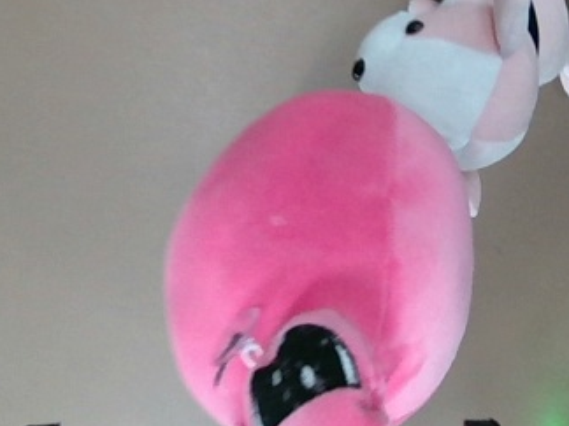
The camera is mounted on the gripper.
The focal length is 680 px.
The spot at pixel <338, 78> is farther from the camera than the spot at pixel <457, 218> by 285 mm.
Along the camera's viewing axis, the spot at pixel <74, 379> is 1090 mm out.
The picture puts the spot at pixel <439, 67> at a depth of 390 mm.
